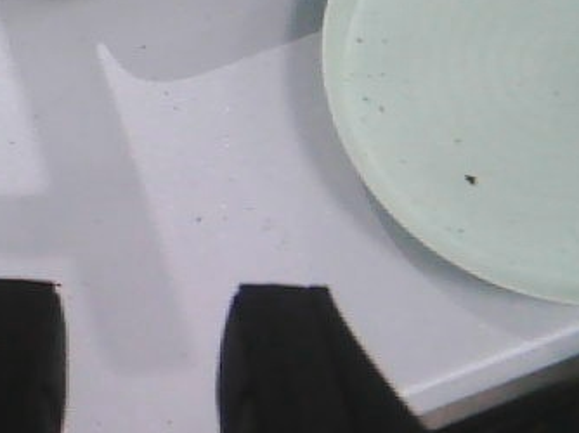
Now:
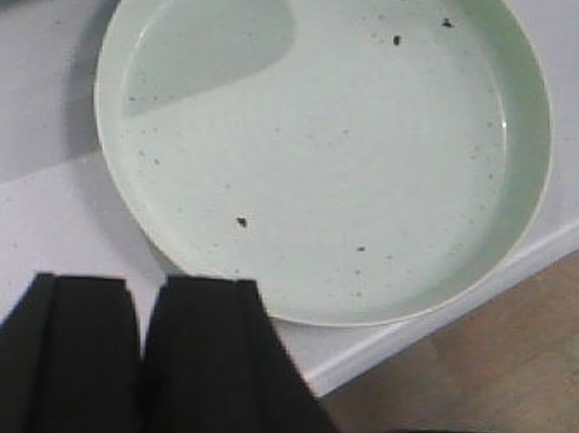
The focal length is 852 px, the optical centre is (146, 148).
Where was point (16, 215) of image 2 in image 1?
[234, 152]
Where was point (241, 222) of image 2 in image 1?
[470, 180]
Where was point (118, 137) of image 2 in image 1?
[343, 81]
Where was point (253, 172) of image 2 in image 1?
[487, 126]
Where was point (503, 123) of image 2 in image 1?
out of view
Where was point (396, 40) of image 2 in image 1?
out of view
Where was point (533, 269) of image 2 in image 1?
out of view
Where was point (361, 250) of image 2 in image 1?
out of view
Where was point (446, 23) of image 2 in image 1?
out of view
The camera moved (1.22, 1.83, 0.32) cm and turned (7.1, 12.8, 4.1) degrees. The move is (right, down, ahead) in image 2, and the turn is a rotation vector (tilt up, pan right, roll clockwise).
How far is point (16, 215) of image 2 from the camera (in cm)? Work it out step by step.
Same point in image 1: (234, 152)
Lens distortion: small
With the camera's turn undone = (234, 152) rotated by (-7.1, -12.8, -4.1) degrees = (47, 259)
Disparity in y = 259 − 215 = 44 px
Pixels from centre = 259 − 148 = 111 px
Depth = (focal length × move down − pixels from centre × move ahead) / disparity = (852 × 1.83 − 111 × 0.32) / 44 = (1559.16 − 35.52) / 44 = 1523.64 / 44 = 34.6 cm
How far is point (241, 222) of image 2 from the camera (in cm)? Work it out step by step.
Same point in image 1: (470, 180)
Lens distortion: small
With the camera's turn undone = (470, 180) rotated by (-7.1, -12.8, -4.1) degrees = (273, 267)
Disparity in y = 267 − 222 = 45 px
Pixels from centre = 267 − 148 = 119 px
Depth = (focal length × move down − pixels from centre × move ahead) / disparity = (852 × 1.83 − 119 × 0.32) / 45 = (1559.16 − 38.08) / 45 = 1521.08 / 45 = 33.8 cm
